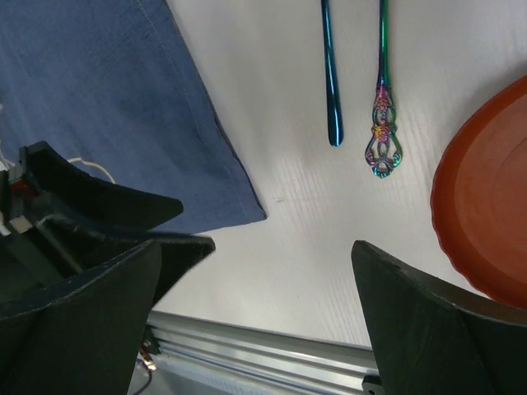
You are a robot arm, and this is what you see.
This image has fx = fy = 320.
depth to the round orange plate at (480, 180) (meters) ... 0.205
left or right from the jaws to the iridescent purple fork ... right
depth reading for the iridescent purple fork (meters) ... 0.232
